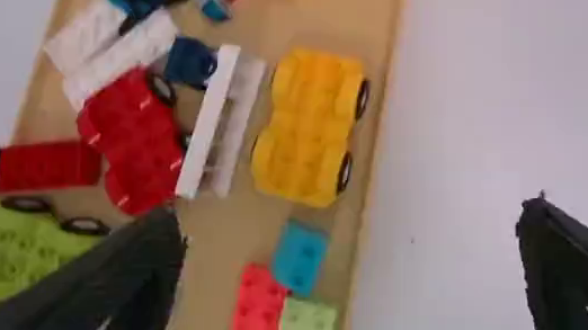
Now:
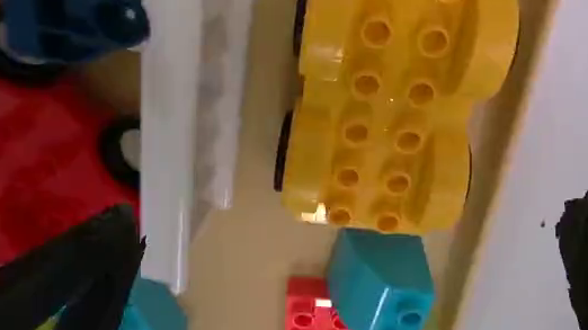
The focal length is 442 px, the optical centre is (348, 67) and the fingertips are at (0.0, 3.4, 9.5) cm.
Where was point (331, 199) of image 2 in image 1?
[277, 173]
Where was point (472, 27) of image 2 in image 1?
[342, 84]
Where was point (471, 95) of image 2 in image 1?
[342, 120]
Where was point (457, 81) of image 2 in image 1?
[334, 110]
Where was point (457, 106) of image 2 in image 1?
[337, 126]
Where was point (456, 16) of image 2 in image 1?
[337, 81]
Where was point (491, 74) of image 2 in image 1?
[347, 106]
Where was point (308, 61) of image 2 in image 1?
[274, 95]
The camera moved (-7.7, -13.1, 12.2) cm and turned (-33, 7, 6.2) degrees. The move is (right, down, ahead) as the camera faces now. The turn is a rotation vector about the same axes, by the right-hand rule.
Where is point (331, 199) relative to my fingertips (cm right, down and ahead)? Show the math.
In image 1: (277, 173)
Lens distortion: small
Without the rotation = (277, 173) rotated by (33, -7, -6.2) degrees = (214, -79)
Shift in y = -79 − 199 = -278 px
Pixels from centre = -79 − 67 = -146 px
Depth = (focal length × move down − pixels from centre × move ahead) ÷ shift = (442 × (-13.1) − (-146) × 12.2) ÷ (-278) = (-5790.2 − (-1781.2)) ÷ (-278) = -4009 ÷ (-278) = 14.4 cm
Right of the camera = (x − centre x) × depth ÷ focal length = (331 − 348) × 14.4 ÷ 442 = -0.6 cm
Down from the camera = (y − centre y) × depth ÷ focal length = (199 − 67) × 14.4 ÷ 442 = 4.3 cm
From the fingertips = (right, down, depth) − fingertips = (-0.6, 4.3, 14.4) − (0.0, 3.4, 9.5) = (-0.6, 0.9, 4.9) cm
Would closing now pinch that exact spot? no
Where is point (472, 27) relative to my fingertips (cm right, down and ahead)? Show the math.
In image 1: (342, 84)
Lens distortion: small
Without the rotation = (342, 84) rotated by (33, -7, -6.2) degrees = (267, -193)
Shift in y = -193 − 27 = -220 px
Pixels from centre = -193 − 67 = -260 px
Depth = (focal length × move down − pixels from centre × move ahead) ÷ shift = (442 × (-13.1) − (-260) × 12.2) ÷ (-220) = (-5790.2 − (-3172)) ÷ (-220) = -2618.2 ÷ (-220) = 11.9 cm
Right of the camera = (x − centre x) × depth ÷ focal length = (472 − 348) × 11.9 ÷ 442 = 3.3 cm
Down from the camera = (y − centre y) × depth ÷ focal length = (27 − 67) × 11.9 ÷ 442 = -1.1 cm
From the fingertips = (right, down, depth) − fingertips = (3.3, -1.1, 11.9) − (0.0, 3.4, 9.5) = (3.3, -4.5, 2.4) cm
Would closing now pinch that exact spot? no
